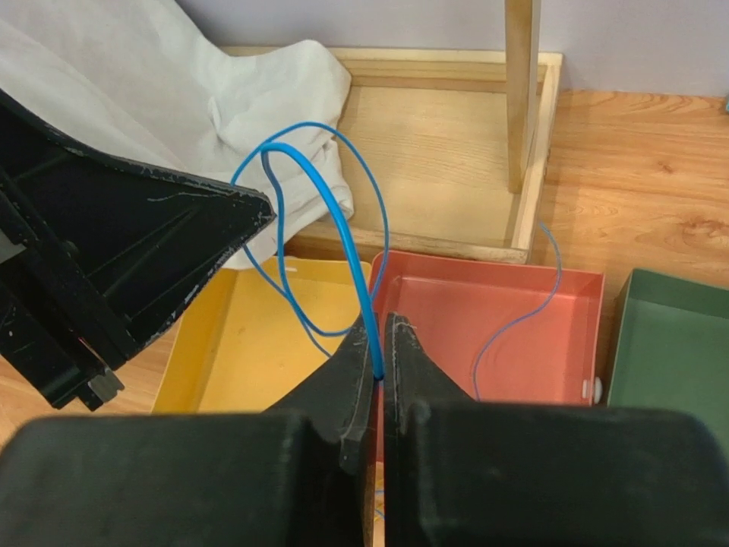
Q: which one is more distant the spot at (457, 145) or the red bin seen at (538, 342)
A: The spot at (457, 145)
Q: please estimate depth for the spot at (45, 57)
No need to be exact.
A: 25 centimeters
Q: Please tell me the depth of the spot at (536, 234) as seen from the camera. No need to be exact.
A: 48 centimeters
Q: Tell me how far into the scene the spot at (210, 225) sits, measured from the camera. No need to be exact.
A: 18 centimeters
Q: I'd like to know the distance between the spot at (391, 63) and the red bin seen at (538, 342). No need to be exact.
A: 34 centimeters
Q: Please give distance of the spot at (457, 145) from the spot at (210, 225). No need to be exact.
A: 40 centimeters
